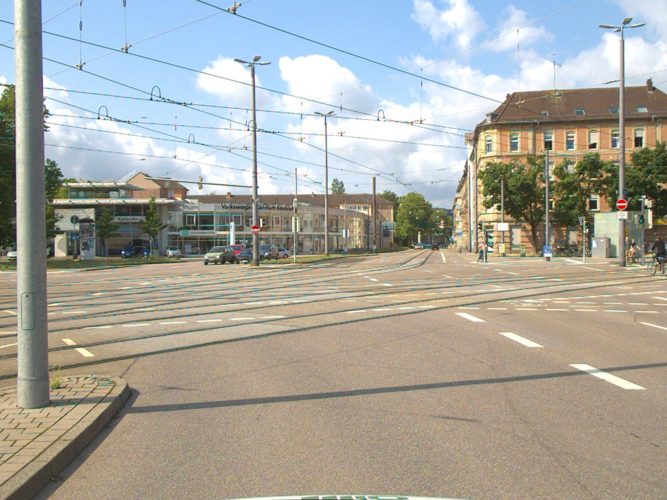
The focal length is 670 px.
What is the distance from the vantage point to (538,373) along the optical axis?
342 inches

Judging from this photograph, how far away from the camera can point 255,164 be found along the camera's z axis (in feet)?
156

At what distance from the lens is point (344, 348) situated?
10.5 metres

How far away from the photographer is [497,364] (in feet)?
30.4

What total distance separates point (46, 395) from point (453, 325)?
849cm

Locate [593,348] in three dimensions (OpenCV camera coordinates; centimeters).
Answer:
(410, 149, 1072)

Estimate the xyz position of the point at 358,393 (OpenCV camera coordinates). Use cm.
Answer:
(27, 148, 730)

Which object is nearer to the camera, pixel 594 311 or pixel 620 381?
pixel 620 381

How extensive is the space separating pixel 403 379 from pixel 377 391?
823 millimetres

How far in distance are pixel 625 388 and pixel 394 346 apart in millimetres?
3608

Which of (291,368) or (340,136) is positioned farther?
(340,136)

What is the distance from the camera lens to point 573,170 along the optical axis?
7661 cm

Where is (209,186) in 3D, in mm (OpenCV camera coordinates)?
(-8890, -4325, 48213)

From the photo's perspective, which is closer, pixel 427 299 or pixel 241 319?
pixel 241 319

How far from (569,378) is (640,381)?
33.1 inches

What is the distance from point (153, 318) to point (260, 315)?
2326 mm

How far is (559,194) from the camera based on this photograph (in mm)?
77562

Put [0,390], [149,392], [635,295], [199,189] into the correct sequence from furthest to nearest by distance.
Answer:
[199,189] → [635,295] → [149,392] → [0,390]

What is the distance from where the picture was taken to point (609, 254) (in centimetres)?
6397

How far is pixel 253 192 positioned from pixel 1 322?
113ft

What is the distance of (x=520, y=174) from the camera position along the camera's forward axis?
2888 inches

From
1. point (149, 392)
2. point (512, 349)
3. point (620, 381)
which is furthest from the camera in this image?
point (512, 349)

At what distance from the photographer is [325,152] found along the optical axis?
69.8 meters
